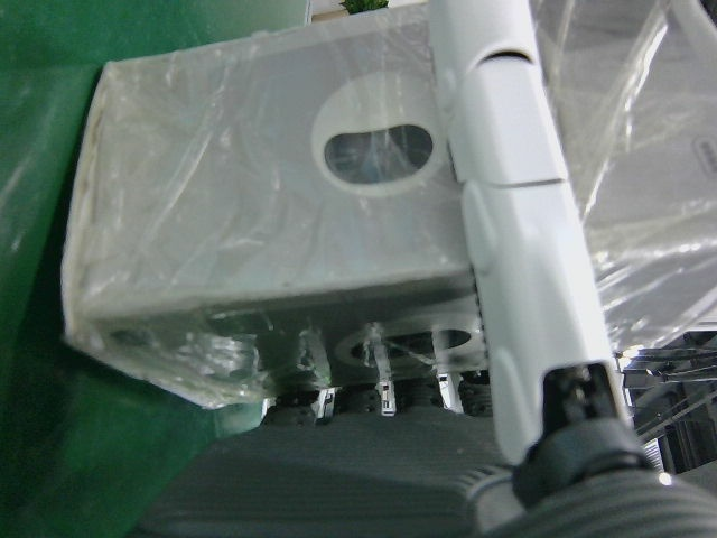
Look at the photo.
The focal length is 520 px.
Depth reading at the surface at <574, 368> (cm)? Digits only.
7.2
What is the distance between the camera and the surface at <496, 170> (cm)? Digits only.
8.2
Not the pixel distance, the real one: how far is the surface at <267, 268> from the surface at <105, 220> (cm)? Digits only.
4.3
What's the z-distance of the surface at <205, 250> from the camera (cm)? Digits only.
11.2
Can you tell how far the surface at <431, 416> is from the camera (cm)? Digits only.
11.6
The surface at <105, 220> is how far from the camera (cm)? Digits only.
12.0
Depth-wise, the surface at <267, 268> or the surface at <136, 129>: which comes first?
surface at <267, 268>
